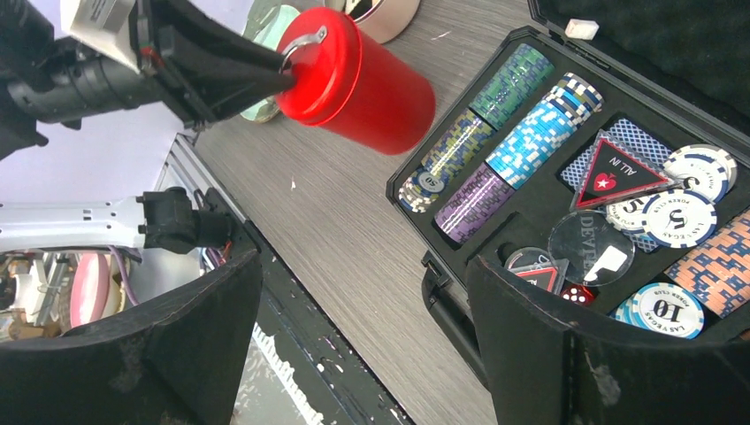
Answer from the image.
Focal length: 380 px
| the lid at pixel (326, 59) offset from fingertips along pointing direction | 23.9 centimeters |
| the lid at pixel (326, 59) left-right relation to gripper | left |
